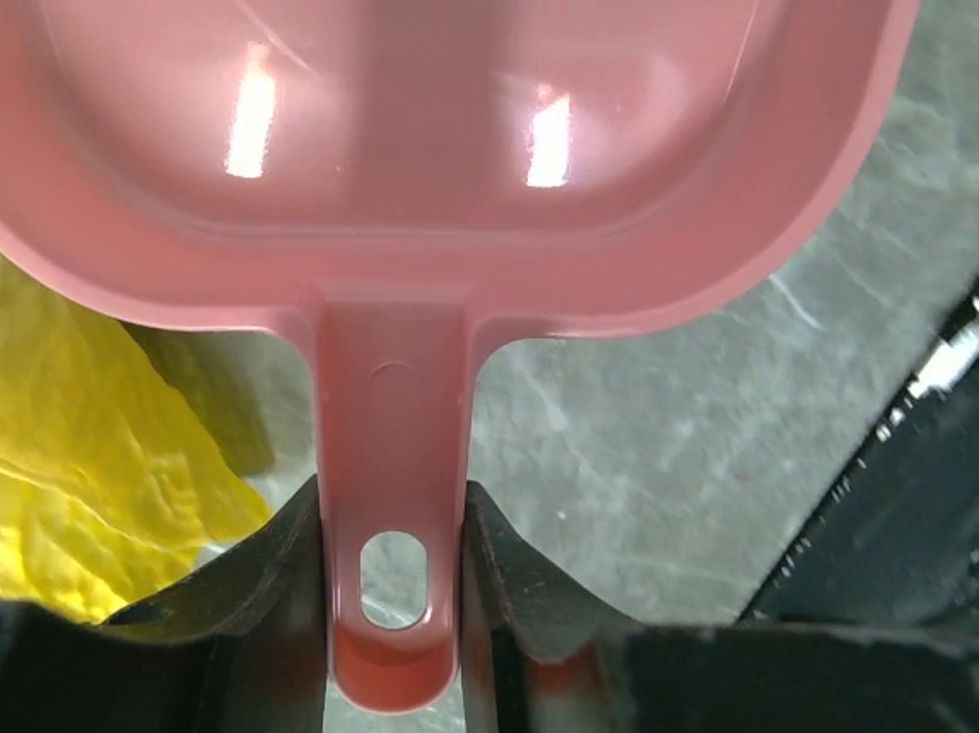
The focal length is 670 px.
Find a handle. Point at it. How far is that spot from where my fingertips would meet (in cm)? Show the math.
Where the fingertips would meet: pixel (403, 494), depth: about 14.9 cm
Handle: pixel (392, 363), depth: about 10.8 cm
Forward = object depth - fingertip depth = 10.8 - 14.9 = -4.1 cm
Right of the fingertips: about 0.0 cm
Down from the fingertips: about -2.6 cm
Straight-line distance = sqrt(forward^2 + right^2 + down^2) = sqrt((-4.1)^2 + 0.0^2 + (-2.6)^2) = 4.9 cm
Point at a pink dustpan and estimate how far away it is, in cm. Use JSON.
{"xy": [410, 187], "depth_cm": 12.4}
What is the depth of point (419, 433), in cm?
11.2
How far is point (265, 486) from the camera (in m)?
0.232
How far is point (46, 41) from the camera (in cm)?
11.3
